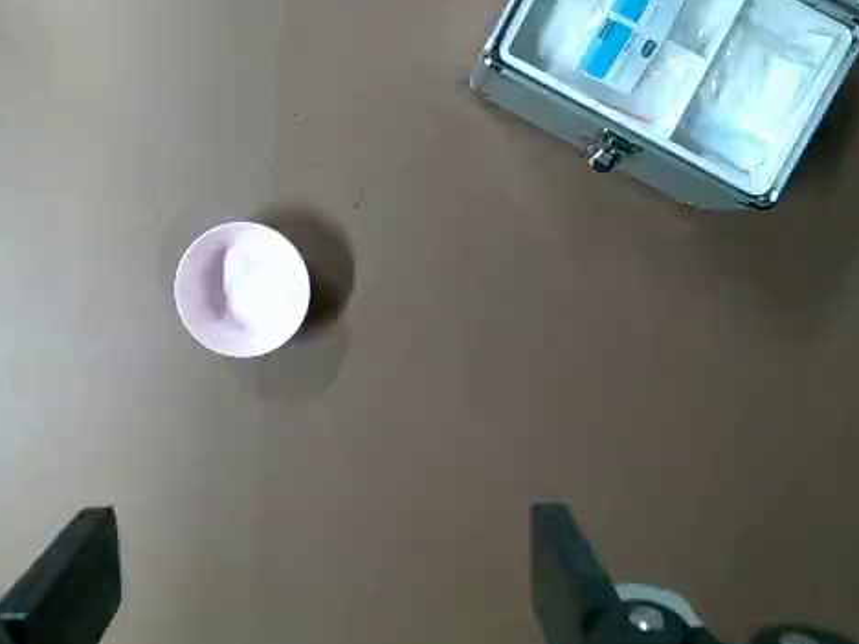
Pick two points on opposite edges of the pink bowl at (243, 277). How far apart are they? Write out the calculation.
Actual span ≈ 12.0 cm
Edges: (242, 222), (242, 356)
Apparent span = 356 - 222 = 134 px
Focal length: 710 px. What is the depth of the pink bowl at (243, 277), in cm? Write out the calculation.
Depth = focal length · actual span / apparent span = 710 · 12.0 / 134 = 63.6 cm
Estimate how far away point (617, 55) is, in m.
0.55
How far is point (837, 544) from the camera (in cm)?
66.6
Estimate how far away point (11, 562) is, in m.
0.69
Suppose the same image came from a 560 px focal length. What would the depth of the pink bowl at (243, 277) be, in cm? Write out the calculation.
Depth = focal length · actual span / apparent span = 560 · 12.0 / 134 = 50.1 cm
